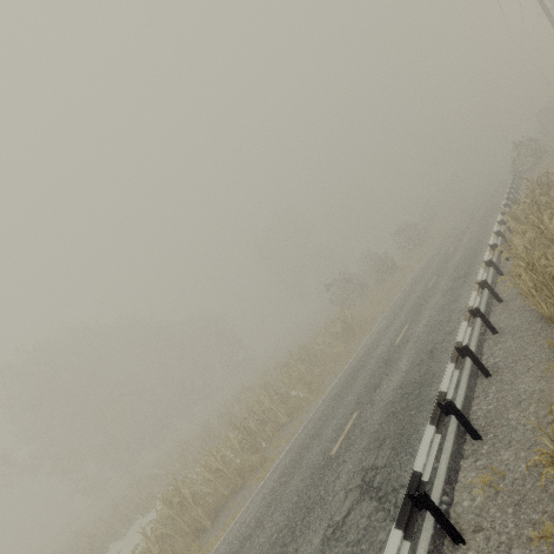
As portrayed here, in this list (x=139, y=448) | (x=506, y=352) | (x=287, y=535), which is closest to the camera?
(x=287, y=535)

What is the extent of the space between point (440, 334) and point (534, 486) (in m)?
7.23

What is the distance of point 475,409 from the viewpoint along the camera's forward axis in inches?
277

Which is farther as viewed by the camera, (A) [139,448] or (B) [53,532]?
(B) [53,532]

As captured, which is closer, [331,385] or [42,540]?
[331,385]

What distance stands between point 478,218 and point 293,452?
2330 centimetres

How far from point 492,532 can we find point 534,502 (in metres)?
0.67

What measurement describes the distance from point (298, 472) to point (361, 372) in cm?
514

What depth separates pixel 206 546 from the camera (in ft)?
35.2

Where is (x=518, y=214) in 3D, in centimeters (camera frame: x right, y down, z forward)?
(806, -205, 1212)

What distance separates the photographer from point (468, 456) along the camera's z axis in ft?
19.7

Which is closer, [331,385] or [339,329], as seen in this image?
[331,385]

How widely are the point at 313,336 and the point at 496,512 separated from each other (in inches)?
792

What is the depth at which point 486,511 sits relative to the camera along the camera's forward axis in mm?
4842

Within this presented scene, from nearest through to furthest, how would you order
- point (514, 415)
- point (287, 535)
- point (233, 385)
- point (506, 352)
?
1. point (514, 415)
2. point (287, 535)
3. point (506, 352)
4. point (233, 385)

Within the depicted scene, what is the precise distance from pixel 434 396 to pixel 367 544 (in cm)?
377
